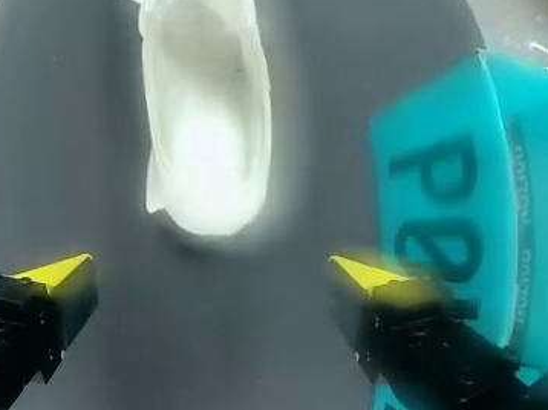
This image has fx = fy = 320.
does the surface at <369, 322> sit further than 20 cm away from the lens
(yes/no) No
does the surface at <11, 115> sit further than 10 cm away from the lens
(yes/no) Yes
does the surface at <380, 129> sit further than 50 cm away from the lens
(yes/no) No
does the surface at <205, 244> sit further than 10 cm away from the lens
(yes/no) Yes
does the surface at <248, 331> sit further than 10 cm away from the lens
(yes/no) Yes
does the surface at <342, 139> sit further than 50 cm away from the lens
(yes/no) No
